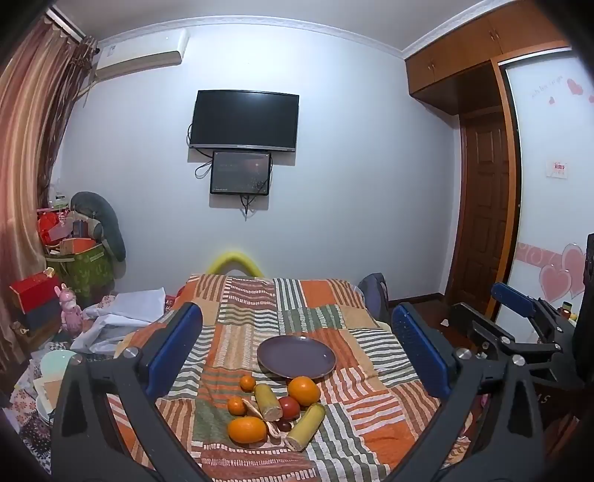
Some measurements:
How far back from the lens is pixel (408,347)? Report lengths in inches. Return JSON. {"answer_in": 3.7}
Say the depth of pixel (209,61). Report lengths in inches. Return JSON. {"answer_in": 49.6}
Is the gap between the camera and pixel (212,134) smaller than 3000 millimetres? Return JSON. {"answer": true}
